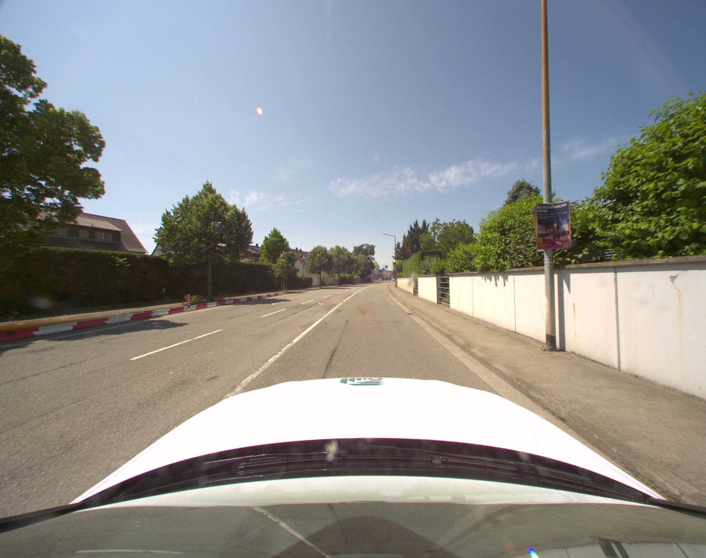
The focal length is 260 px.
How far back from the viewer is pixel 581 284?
450 cm

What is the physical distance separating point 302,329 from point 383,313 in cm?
433

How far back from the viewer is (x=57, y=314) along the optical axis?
47.5 feet

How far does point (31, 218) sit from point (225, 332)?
388 inches

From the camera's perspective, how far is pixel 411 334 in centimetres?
719

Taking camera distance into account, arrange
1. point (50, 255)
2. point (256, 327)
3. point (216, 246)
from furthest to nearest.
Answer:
1. point (216, 246)
2. point (50, 255)
3. point (256, 327)

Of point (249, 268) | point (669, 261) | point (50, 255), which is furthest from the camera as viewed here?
point (249, 268)

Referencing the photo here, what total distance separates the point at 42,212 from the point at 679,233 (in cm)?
1866

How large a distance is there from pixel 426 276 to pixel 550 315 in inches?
473

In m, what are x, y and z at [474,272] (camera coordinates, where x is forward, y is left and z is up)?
(8.92, -3.94, 0.18)

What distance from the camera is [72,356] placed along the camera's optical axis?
18.2ft

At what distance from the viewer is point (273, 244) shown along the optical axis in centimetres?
4048

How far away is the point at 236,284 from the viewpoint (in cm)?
2929

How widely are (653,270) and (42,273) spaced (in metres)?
23.2

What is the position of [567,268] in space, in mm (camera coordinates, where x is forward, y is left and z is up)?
(4824, -3824, 156)

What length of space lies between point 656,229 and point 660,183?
55 centimetres

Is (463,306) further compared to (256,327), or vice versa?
(463,306)

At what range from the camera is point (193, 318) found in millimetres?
11206

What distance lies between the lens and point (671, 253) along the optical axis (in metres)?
3.23

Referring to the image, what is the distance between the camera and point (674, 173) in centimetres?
316

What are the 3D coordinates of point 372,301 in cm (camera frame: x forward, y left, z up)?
(1803, -98, -161)

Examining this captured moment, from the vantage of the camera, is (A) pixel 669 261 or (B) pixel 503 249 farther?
(B) pixel 503 249

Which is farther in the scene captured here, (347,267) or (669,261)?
(347,267)
